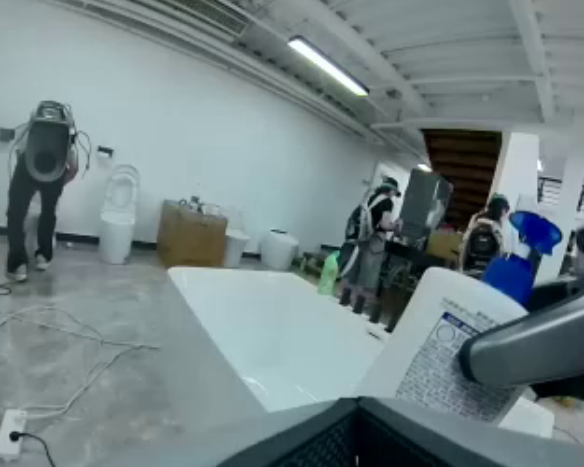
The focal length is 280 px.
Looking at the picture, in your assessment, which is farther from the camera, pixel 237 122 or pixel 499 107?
pixel 237 122

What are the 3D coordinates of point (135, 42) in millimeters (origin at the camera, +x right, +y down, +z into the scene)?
(-1925, -2232, 2963)

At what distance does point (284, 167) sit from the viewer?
455.6 cm

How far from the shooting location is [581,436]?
98.9cm

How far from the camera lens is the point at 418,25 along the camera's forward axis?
2213 mm

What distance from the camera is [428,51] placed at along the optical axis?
2.520 m

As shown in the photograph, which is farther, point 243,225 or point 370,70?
point 243,225

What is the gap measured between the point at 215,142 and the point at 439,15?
3.025 m

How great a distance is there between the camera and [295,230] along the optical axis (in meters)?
4.962

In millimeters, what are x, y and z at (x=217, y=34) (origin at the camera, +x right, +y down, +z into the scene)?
(-937, -2263, 2988)

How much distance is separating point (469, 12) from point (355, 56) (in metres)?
1.531

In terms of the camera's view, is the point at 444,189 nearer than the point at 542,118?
No

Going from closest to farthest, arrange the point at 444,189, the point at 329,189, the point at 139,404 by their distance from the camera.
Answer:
the point at 139,404 → the point at 444,189 → the point at 329,189

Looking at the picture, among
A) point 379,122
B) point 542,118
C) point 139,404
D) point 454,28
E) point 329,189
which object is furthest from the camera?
point 329,189

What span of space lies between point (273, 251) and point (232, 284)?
272.8 cm

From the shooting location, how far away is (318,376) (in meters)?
1.279

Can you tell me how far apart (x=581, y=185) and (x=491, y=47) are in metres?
1.758

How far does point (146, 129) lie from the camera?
10.932 ft

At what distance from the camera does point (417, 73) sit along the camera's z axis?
3007 mm

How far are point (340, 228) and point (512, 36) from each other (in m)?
4.292

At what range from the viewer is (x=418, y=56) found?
268.5 cm

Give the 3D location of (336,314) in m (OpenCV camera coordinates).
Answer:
(0.203, 0.384, 1.284)

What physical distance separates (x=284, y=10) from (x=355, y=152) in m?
3.106
